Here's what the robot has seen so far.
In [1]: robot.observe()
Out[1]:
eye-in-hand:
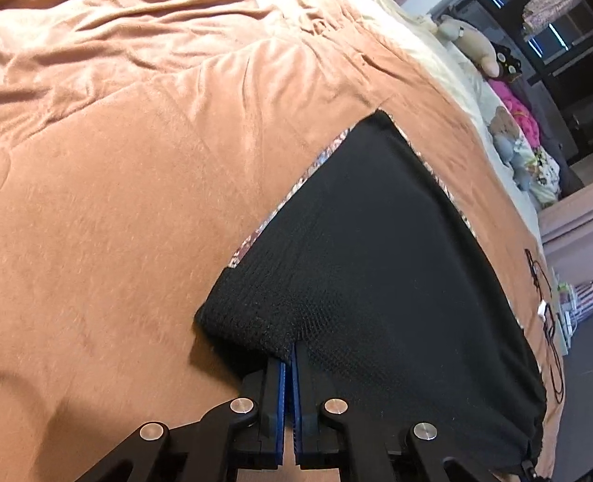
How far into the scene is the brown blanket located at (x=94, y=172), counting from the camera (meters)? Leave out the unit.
0.133

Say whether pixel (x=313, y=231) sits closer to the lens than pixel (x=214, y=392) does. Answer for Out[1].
no

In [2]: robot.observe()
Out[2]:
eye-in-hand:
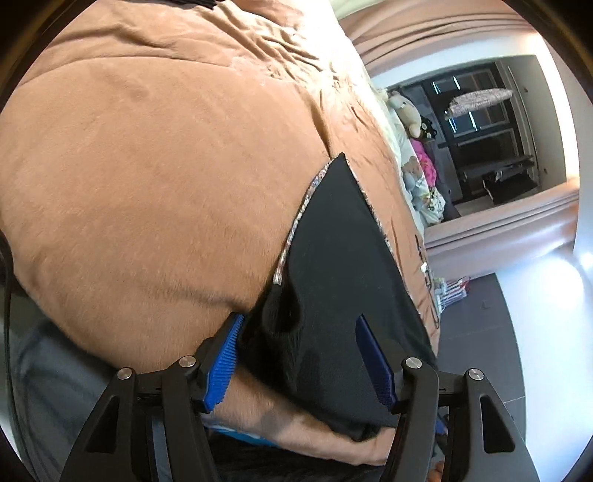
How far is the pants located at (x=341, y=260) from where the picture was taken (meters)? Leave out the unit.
0.227

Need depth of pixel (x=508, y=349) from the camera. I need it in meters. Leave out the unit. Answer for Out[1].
0.269

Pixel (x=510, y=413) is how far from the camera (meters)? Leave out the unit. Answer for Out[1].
0.220

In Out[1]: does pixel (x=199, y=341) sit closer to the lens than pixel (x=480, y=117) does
yes

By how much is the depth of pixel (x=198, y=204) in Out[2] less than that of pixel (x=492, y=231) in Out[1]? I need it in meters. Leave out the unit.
0.305

